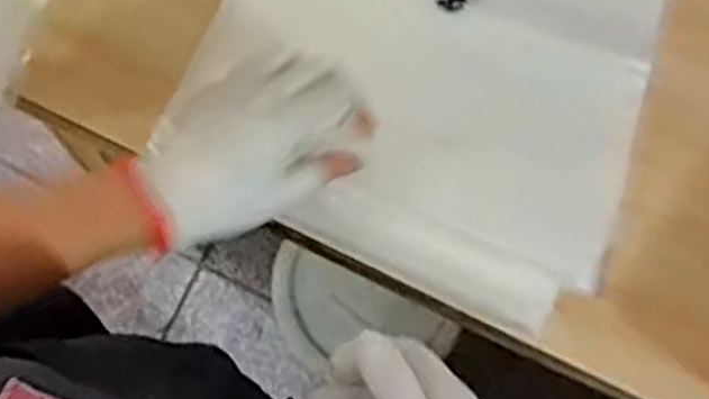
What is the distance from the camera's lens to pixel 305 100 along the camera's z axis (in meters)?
0.516

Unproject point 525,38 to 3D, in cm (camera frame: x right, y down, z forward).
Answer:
(11.6, -11.1, 61.3)

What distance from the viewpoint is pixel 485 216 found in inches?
23.78

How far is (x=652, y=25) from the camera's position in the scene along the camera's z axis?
0.619m

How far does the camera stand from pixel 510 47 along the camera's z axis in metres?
0.612

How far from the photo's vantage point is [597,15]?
2.032 feet

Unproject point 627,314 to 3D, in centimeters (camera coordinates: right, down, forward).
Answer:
(17.4, 7.2, 60.9)

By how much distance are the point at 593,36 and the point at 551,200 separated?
0.386 feet

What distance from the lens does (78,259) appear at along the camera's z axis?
468 millimetres

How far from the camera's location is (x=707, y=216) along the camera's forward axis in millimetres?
626

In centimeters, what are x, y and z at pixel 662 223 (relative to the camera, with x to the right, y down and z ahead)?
(20.4, 1.3, 62.4)

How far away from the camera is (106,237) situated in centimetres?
47.0

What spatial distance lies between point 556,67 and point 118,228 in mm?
315

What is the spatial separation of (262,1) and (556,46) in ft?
0.677

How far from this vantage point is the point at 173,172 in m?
0.489

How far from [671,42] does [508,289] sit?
21.9cm

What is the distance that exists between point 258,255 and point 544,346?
33.95 inches
